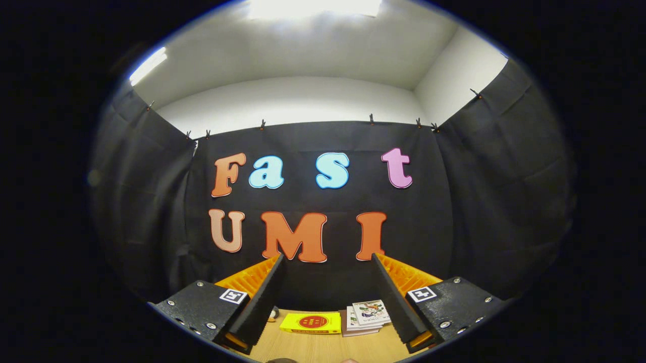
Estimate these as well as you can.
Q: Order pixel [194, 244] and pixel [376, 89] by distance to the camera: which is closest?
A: Pixel [194, 244]
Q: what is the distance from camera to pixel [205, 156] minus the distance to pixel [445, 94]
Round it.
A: -10 inches
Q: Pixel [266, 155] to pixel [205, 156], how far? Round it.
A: 26 inches
